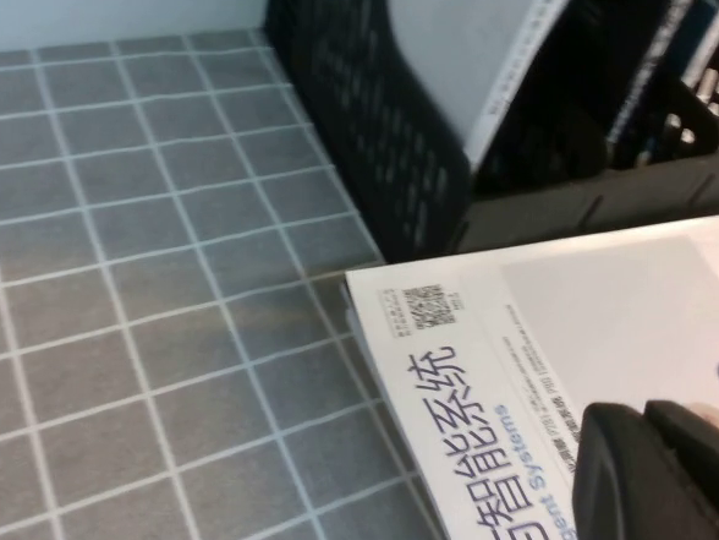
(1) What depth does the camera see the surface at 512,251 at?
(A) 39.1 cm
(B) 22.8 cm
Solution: (A) 39.1 cm
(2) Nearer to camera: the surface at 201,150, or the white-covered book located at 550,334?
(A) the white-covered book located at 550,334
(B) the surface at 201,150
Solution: (A) the white-covered book located at 550,334
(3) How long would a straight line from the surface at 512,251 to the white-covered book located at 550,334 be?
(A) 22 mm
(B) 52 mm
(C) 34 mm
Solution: (B) 52 mm
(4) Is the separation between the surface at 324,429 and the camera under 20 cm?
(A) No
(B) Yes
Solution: (A) No
